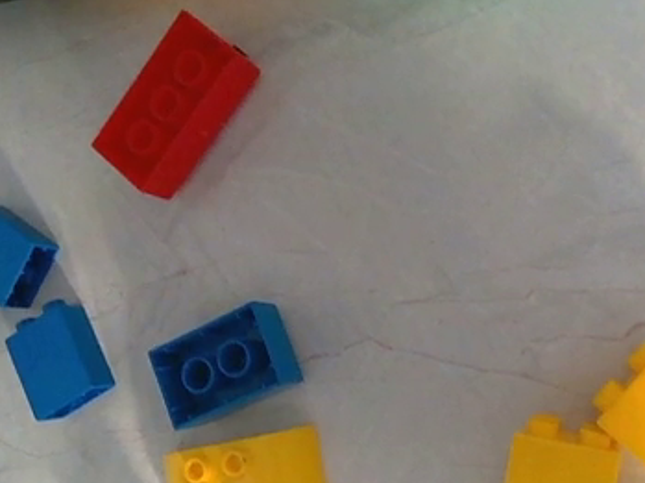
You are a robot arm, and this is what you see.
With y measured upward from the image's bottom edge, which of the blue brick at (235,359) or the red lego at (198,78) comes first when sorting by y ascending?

The blue brick

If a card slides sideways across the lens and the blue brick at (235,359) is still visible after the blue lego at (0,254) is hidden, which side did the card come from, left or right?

Left

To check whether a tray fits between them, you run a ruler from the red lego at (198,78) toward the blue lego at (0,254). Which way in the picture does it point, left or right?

Left

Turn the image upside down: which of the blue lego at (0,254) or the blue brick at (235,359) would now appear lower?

The blue lego

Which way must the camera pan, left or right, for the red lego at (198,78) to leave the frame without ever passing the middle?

Right

